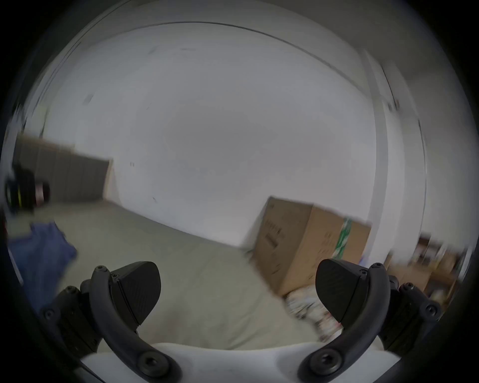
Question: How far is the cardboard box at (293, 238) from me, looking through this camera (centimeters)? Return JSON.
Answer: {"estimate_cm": 62.1}

